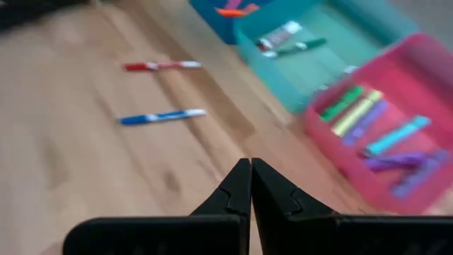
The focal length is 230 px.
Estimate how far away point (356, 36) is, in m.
0.453
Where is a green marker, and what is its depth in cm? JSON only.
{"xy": [330, 112], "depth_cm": 36.8}
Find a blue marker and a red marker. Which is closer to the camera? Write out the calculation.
Blue marker: pixel (145, 119), depth ≈ 36.9 cm
Red marker: pixel (145, 66), depth ≈ 42.1 cm
Comparison: 36.9 < 42.1
Answer: blue marker
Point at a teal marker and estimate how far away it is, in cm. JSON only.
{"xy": [420, 121], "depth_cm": 36.3}
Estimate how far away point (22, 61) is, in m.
0.423
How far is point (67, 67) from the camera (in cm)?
41.8
